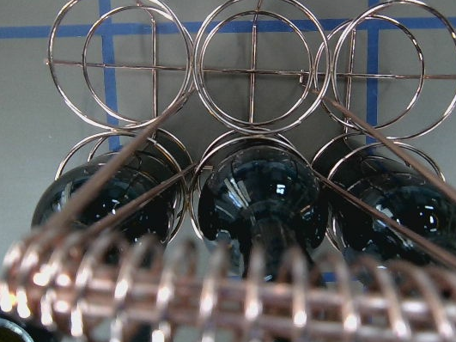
[request] if the hand moves 1.2 in straight ahead, does it still fall short of the bottle at 387,185
Reply YES or NO.
[reply] YES
[request] In the image from the wrist camera, what shift lines the gripper up on the bottle at 387,185? Report lengths in inches.
[reply] Before approaching the bottle at 387,185, the arm must first move 2.4 in to the right and 1.5 in up.
